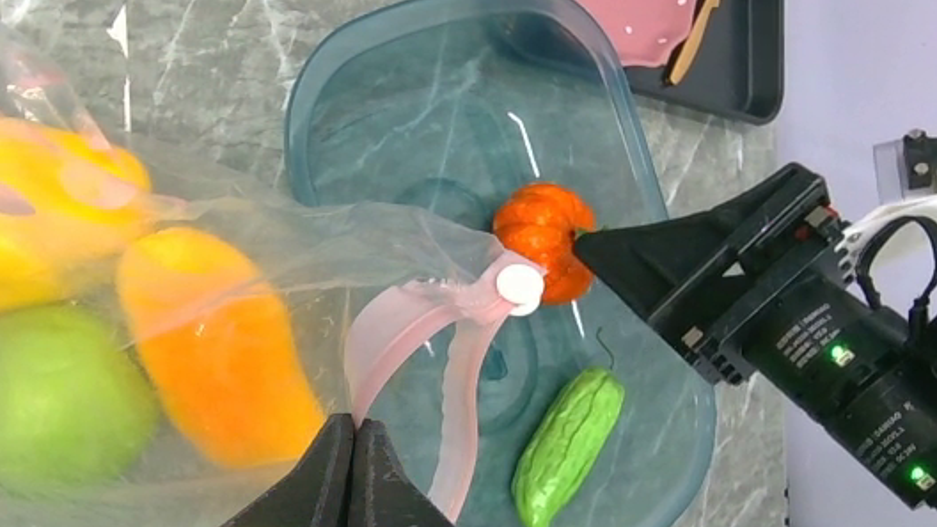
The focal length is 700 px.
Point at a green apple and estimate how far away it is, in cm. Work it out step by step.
Position in the image: (54, 409)
Edge pixels: (30, 308), (67, 489)
Apparent span = sqrt((67 - 30)^2 + (489 - 308)^2) = 185 px
Physical span ≈ 7.5 cm
Distance = focal length * physical span / apparent span = 700 * 7.5 / 185 = 28.4 cm
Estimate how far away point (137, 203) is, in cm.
30.1
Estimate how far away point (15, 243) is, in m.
0.268
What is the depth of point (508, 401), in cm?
50.0
